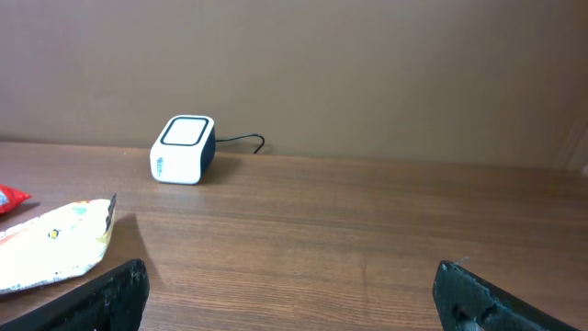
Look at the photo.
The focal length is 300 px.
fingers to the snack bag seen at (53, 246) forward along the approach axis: 17.2cm
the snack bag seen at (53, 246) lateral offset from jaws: 25.0cm left
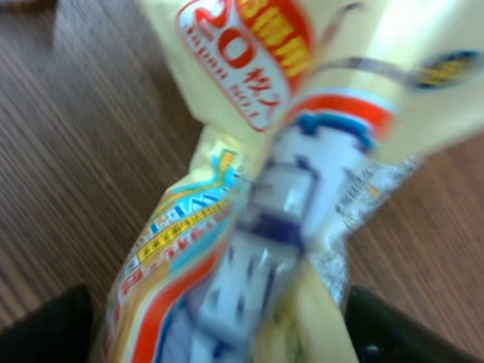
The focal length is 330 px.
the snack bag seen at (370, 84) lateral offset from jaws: 2.9cm right
